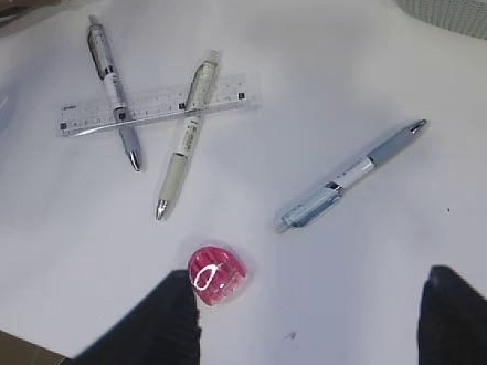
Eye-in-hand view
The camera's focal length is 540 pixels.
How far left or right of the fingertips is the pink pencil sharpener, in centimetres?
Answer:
6.1 centimeters left.
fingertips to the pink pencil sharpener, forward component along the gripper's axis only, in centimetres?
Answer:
23.8 centimeters.
